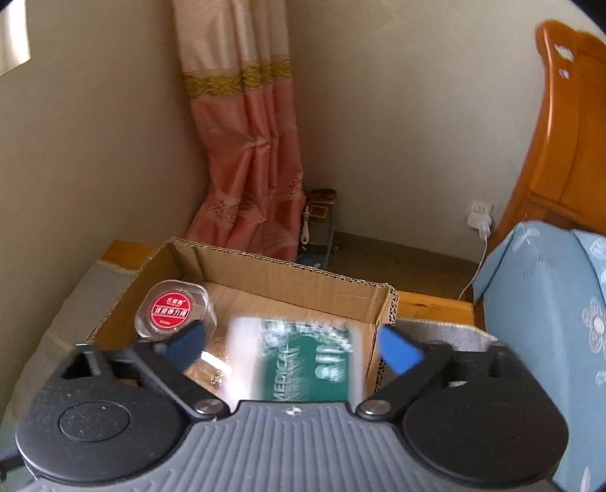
How far is pixel x=116, y=266 from me, looking through this camera in millimeters?
=> 371
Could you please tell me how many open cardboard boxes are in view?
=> One cardboard box
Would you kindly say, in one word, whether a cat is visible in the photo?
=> No
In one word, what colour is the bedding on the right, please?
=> Blue
What is the distance between the camera and pixel x=424, y=69 in millimeters?
=> 596
Which one's nearer, pixel x=233, y=253 or pixel x=360, y=115?
=> pixel x=233, y=253
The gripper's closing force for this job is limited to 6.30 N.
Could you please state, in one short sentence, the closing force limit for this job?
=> The closing force limit is 6.30 N.
